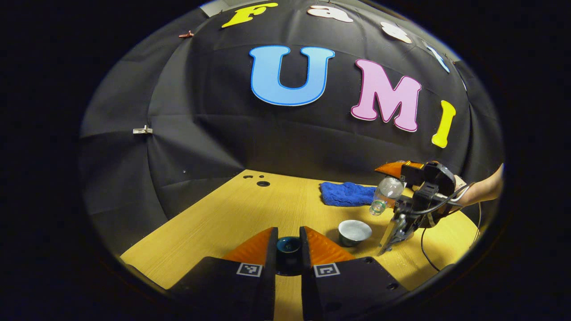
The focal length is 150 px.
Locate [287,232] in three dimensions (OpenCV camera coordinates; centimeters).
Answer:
(-0.3, 18.7, 31.4)

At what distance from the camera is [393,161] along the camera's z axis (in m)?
0.574

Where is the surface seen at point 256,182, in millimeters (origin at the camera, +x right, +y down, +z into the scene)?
(-141, 92, 611)

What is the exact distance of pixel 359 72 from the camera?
40.9cm

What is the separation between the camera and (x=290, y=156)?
2.123 feet

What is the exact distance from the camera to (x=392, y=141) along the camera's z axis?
52.7cm

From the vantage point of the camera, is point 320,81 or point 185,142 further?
point 185,142

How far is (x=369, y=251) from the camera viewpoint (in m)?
0.230

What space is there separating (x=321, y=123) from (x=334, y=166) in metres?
0.230

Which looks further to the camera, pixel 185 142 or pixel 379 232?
pixel 185 142

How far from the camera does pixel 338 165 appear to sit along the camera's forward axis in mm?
632

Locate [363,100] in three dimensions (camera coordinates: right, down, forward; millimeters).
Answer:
(297, -285, 466)

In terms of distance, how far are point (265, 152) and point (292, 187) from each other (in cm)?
21.5

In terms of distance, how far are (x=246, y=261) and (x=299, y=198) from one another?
45.0 centimetres

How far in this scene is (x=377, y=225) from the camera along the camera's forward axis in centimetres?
33.8

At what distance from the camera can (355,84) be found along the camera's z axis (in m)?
0.440

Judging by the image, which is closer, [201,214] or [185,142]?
[201,214]

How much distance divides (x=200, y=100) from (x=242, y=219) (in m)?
0.592

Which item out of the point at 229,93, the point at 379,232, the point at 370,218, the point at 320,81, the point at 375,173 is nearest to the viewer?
the point at 379,232

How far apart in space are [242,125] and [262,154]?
178 millimetres

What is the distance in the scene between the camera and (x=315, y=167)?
0.658m

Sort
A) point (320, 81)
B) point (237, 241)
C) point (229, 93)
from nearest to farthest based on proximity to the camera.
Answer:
point (237, 241) < point (320, 81) < point (229, 93)

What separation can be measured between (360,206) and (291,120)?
45.8 centimetres
